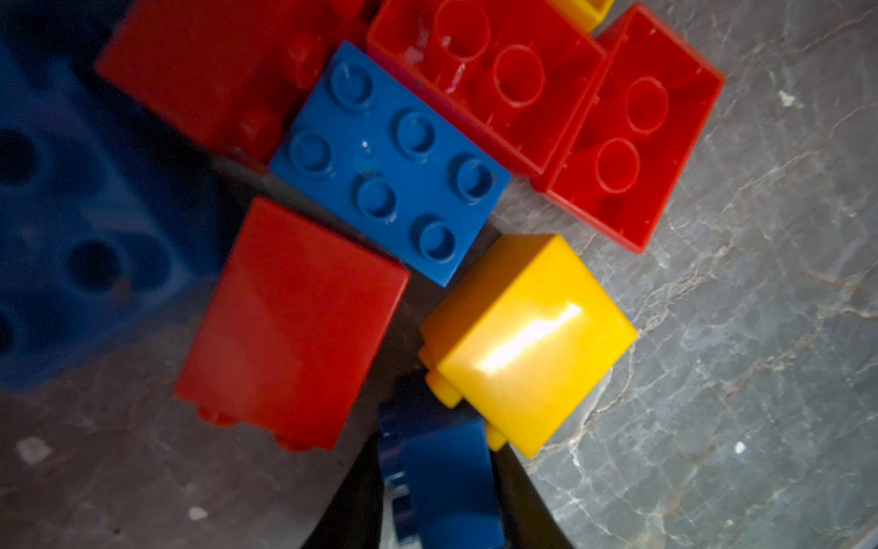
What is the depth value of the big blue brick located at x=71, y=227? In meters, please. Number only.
0.045
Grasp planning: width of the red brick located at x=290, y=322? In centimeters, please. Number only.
3.1
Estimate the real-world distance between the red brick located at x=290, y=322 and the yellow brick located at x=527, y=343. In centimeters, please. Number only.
5.0
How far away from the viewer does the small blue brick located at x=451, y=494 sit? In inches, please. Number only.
2.7
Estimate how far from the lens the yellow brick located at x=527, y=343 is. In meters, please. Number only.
0.069
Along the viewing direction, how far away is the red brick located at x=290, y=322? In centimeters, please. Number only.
5.9
